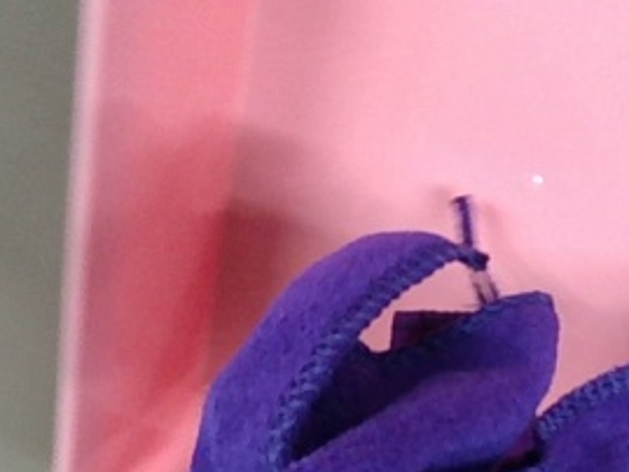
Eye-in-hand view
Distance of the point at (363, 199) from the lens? Roughly 33.7 cm.
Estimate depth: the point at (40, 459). Roughly 42.2 cm.
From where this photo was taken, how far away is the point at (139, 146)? Roughly 28.0 cm.
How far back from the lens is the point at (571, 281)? Roughly 32.5 cm.
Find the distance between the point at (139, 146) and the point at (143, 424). Roughly 11.3 cm.
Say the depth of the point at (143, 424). Roughly 33.9 cm.
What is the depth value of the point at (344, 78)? Roughly 32.4 cm.
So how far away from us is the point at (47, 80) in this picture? Roughly 35.9 cm.
